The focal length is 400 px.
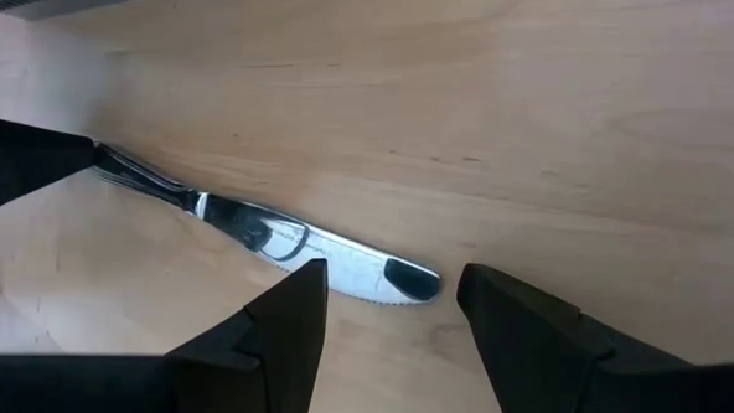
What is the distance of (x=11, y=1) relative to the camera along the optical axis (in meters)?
0.185

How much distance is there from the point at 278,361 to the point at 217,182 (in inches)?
3.37

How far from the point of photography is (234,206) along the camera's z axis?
127mm

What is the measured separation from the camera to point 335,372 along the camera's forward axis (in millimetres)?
113

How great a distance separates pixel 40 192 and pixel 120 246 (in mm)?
71

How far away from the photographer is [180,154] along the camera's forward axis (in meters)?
0.140

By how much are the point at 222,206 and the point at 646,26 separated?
0.389ft

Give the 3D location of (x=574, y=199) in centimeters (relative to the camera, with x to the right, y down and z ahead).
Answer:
(4.3, -0.2, 8.3)

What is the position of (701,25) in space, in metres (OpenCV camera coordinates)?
(0.060, -0.033, 0.072)

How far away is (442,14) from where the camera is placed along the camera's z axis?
0.308ft

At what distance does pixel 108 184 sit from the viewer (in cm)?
16.3

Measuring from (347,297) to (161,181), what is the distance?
0.274 feet

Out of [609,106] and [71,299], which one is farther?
[71,299]

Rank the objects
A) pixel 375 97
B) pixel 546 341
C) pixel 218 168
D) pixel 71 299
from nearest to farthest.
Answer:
pixel 546 341, pixel 375 97, pixel 218 168, pixel 71 299

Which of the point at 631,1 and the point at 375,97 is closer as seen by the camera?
the point at 631,1

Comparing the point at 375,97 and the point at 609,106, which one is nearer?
the point at 609,106

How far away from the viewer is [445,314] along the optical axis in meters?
0.097

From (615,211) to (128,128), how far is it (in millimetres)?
165

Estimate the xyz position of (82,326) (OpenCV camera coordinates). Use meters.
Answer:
(-0.129, 0.054, 0.178)

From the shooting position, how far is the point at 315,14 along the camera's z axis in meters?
0.110

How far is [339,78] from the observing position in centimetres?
10.8

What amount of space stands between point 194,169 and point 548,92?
0.112m

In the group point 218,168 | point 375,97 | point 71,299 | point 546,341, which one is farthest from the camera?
point 71,299
